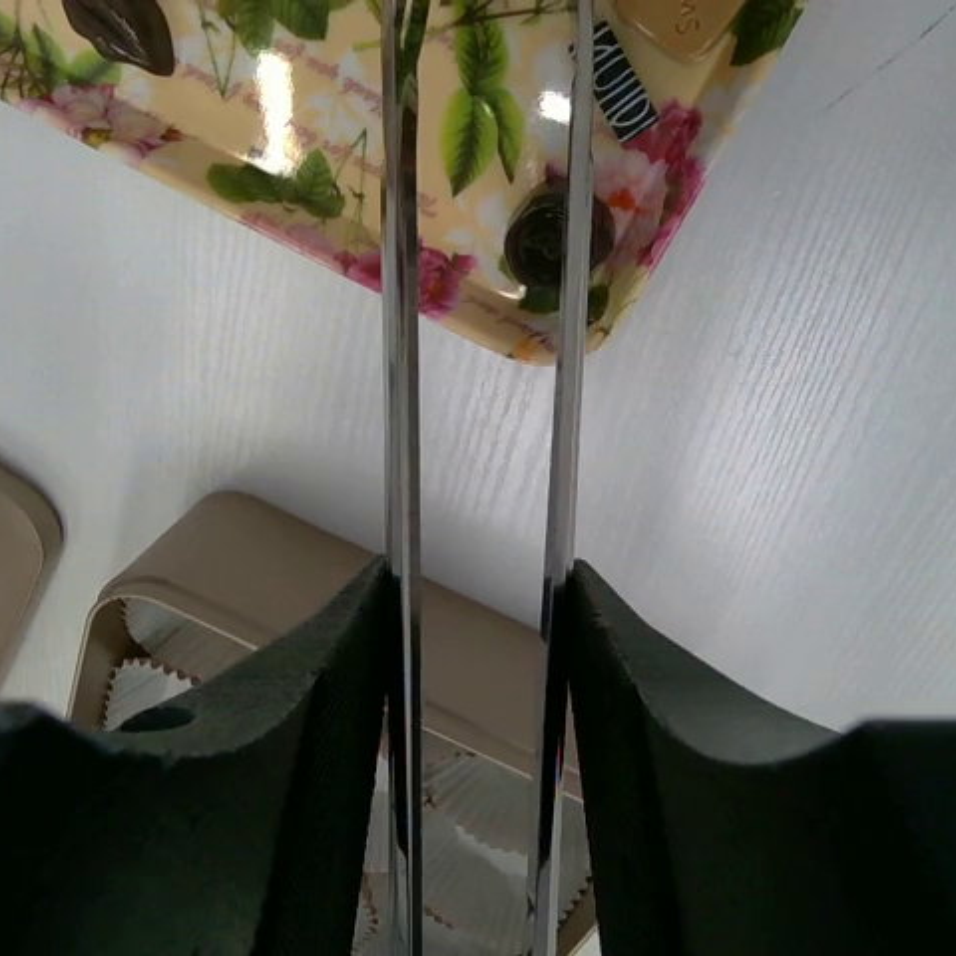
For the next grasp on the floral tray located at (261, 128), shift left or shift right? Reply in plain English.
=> The floral tray located at (261, 128) lies to the gripper's left.
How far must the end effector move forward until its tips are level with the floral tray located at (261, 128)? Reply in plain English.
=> The approach depth from the fingertips to the floral tray located at (261, 128) is about 12.4 cm.
